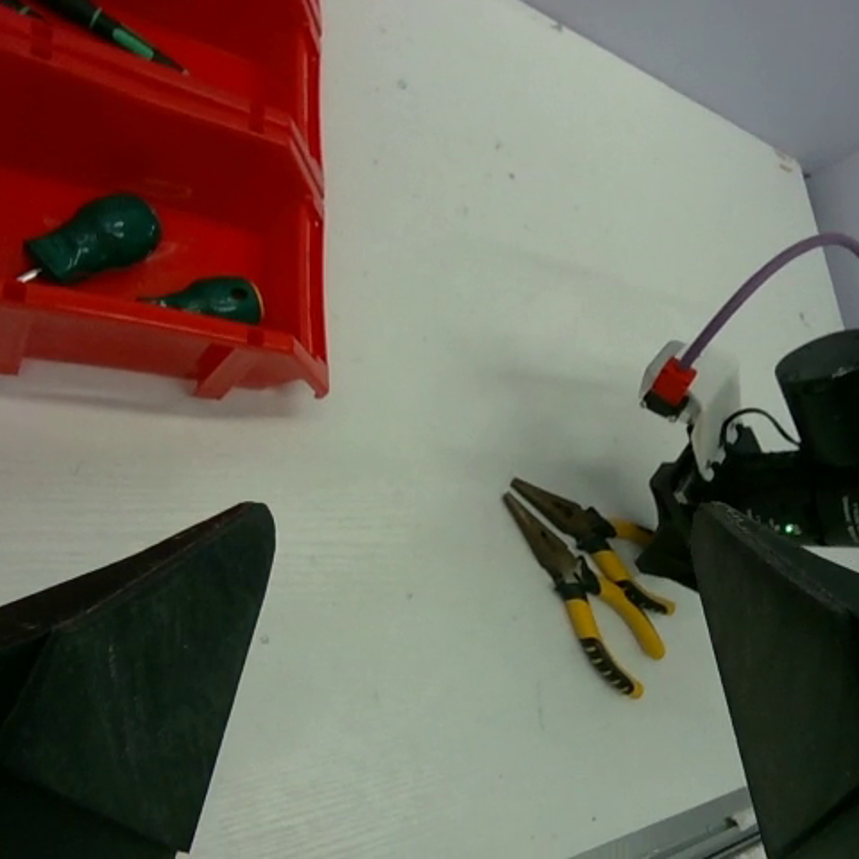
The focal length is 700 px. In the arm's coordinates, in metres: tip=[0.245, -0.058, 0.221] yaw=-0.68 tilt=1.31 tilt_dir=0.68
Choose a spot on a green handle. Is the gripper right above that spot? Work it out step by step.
Green handle: at (115, 231)
Spot straight below the gripper: (186, 615)
Offset right in the image: about -0.065 m
Offset up in the image: about 0.168 m
Image right, in the arm's axes = (cos(yaw), sin(yaw)) = (cos(-0.68), sin(-0.68)) = (0.778, -0.629)
Image up, in the arm's axes = (-sin(yaw), cos(yaw)) = (0.629, 0.778)
Move = offset right * image right + offset up * image up = -0.065 * (0.778, -0.629) + 0.168 * (0.629, 0.778) = (0.055, 0.172) m
Goal = tip + move = (0.245, -0.058) + (0.055, 0.172) = (0.300, 0.114) m
Length of the move = sqrt(0.055^2 + 0.172^2) = 0.181 m
Lined up (within 0.02 m)? 0.181 >= 0.02, so no
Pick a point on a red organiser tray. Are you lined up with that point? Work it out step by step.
Red organiser tray: at (51, 120)
Spot straight below the gripper: (186, 615)
Offset right in the image: about -0.098 m
Offset up in the image: about 0.202 m
Image right, in the arm's axes = (cos(yaw), sin(yaw)) = (cos(-0.68), sin(-0.68)) = (0.778, -0.629)
Image up, in the arm's axes = (-sin(yaw), cos(yaw)) = (0.629, 0.778)
Move = offset right * image right + offset up * image up = -0.098 * (0.778, -0.629) + 0.202 * (0.629, 0.778) = (0.051, 0.219) m
Goal = tip + move = (0.245, -0.058) + (0.051, 0.219) = (0.296, 0.161) m
Length of the move = sqrt(0.051^2 + 0.219^2) = 0.225 m
Lined up (within 0.02 m)? 0.225 >= 0.02, so no
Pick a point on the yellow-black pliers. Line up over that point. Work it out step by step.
Yellow-black pliers: at (577, 582)
Spot straight below the gripper: (186, 615)
Offset right in the image: about 0.239 m
Offset up in the image: about 0.035 m
Image right, in the arm's axes = (cos(yaw), sin(yaw)) = (cos(-0.68), sin(-0.68)) = (0.778, -0.629)
Image up, in the arm's axes = (-sin(yaw), cos(yaw)) = (0.629, 0.778)
Move = offset right * image right + offset up * image up = 0.239 * (0.778, -0.629) + 0.035 * (0.629, 0.778) = (0.208, -0.123) m
Goal = tip + move = (0.245, -0.058) + (0.208, -0.123) = (0.453, -0.181) m
Length of the move = sqrt(0.208^2 + (-0.123)^2) = 0.242 m
Lined up before the move (within 0.02 m)? 0.242 >= 0.02, so no
